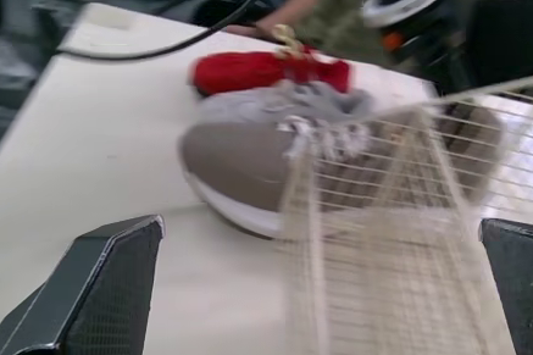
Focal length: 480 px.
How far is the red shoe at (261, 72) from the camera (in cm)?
48.9
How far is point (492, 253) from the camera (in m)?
0.095
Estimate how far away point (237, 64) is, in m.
0.471
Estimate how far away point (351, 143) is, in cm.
31.6
